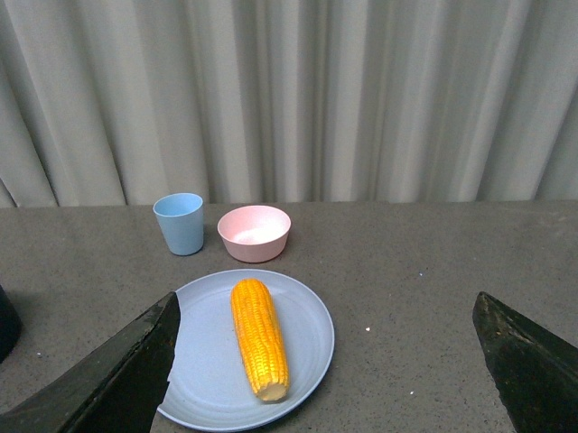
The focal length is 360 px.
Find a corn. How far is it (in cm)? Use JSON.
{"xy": [257, 328], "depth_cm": 38.9}
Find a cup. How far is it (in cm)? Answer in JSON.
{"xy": [179, 234], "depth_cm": 56.0}
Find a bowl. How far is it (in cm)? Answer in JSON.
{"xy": [254, 232], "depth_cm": 63.7}
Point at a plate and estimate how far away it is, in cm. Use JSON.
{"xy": [209, 397], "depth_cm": 36.5}
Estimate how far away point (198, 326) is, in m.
0.445
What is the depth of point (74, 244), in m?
0.623
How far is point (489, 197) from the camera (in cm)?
76.7
